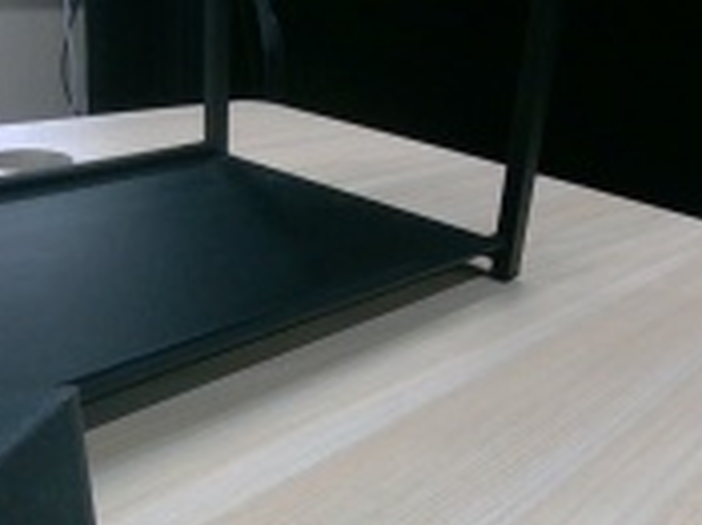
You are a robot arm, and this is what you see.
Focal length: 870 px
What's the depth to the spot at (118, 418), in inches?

Roughly 10.0 inches.

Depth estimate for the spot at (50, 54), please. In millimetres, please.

Roughly 1842 millimetres.

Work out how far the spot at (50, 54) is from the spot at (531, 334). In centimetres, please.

Roughly 171.2 centimetres.

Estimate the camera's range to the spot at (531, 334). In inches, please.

Roughly 12.6 inches.

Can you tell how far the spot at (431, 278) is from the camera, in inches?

Roughly 14.5 inches.

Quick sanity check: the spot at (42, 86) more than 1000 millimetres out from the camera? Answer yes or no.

Yes.

